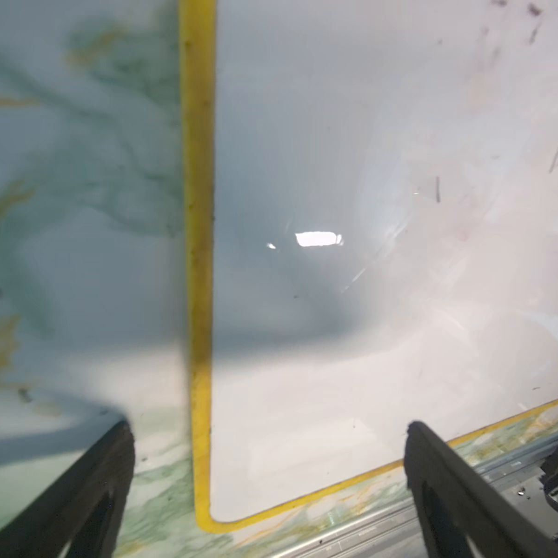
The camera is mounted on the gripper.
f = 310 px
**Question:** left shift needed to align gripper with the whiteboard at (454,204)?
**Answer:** no

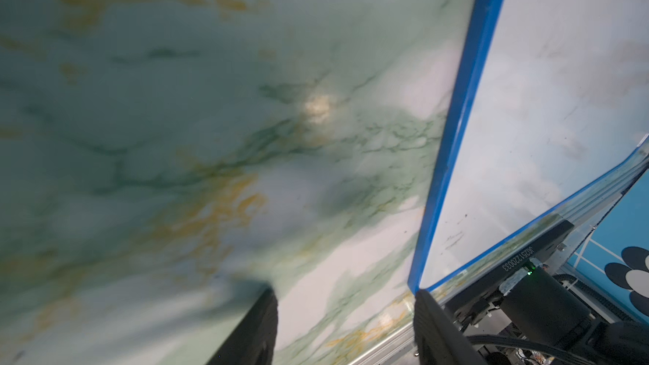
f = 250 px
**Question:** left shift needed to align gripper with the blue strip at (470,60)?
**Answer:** no

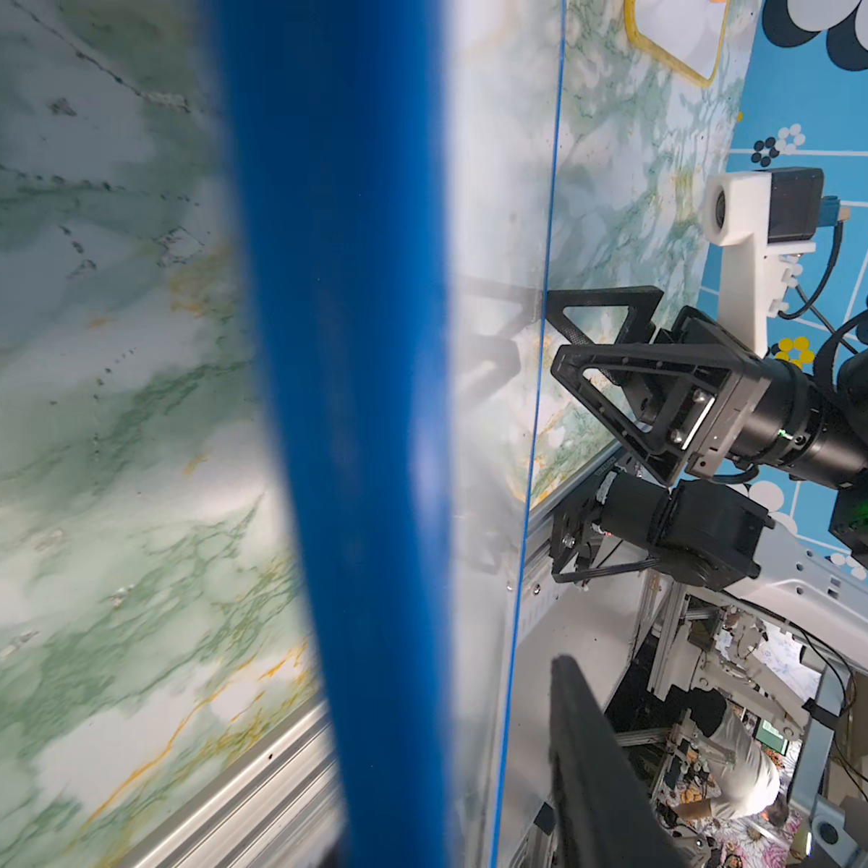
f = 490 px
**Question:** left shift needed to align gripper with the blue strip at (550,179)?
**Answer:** no

